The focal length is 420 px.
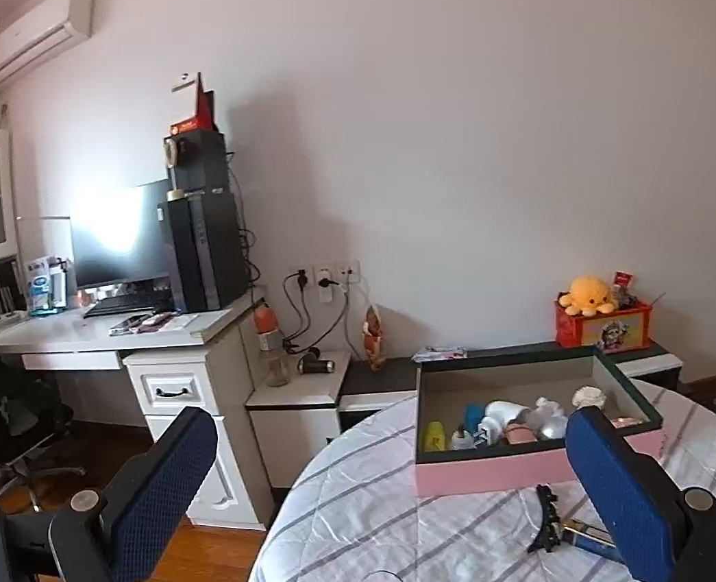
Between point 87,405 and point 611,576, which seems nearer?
point 611,576

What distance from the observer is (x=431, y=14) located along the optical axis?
1306 mm

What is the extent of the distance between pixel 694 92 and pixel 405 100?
1273 mm

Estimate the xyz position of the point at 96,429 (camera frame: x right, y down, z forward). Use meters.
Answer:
(-1.448, 0.755, 1.913)

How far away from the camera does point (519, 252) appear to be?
1.451 m

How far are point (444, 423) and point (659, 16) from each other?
6.175ft

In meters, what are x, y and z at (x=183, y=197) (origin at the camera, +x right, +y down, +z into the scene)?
(-0.539, -0.286, 1.201)

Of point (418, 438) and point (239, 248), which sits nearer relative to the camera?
point (418, 438)

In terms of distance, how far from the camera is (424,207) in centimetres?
145.8

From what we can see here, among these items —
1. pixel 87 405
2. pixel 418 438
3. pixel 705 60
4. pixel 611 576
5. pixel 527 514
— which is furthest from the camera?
pixel 87 405

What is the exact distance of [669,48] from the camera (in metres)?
1.190

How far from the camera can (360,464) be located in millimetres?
474

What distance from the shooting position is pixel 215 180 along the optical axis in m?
1.318

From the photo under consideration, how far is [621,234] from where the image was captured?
1.389 m

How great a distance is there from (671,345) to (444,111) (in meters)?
1.375

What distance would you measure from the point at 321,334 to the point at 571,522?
1322mm

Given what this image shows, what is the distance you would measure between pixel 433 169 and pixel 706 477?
1296 millimetres

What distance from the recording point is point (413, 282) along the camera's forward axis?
1.519 metres

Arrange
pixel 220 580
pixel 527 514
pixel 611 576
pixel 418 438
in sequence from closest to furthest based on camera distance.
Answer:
pixel 611 576
pixel 527 514
pixel 418 438
pixel 220 580

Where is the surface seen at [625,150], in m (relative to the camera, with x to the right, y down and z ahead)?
(1.018, -0.543, 1.320)

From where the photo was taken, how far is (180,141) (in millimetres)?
1219

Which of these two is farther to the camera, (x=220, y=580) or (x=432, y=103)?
(x=432, y=103)
